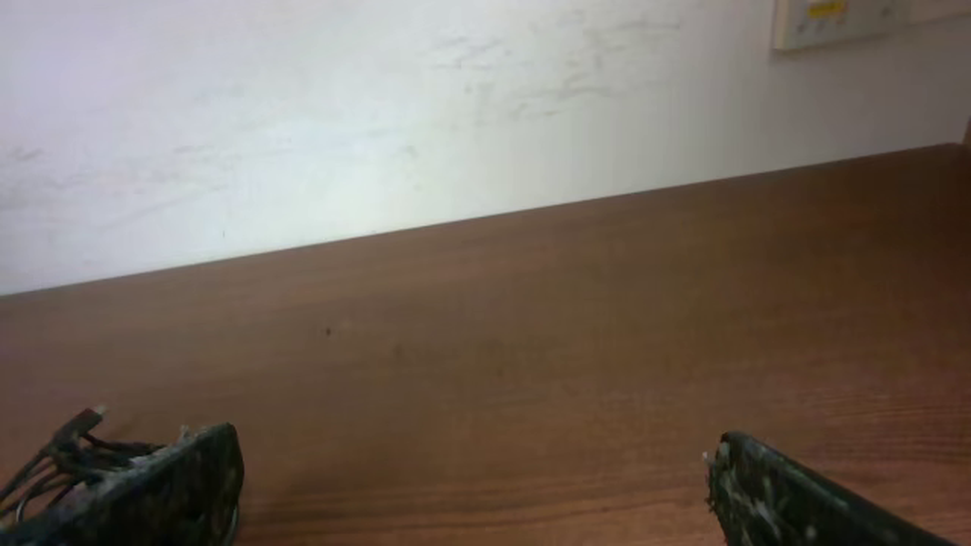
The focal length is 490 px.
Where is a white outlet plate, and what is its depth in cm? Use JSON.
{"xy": [821, 23], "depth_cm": 51.5}
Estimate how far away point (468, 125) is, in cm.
57.4
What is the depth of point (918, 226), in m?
0.446
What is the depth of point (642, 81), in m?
0.554
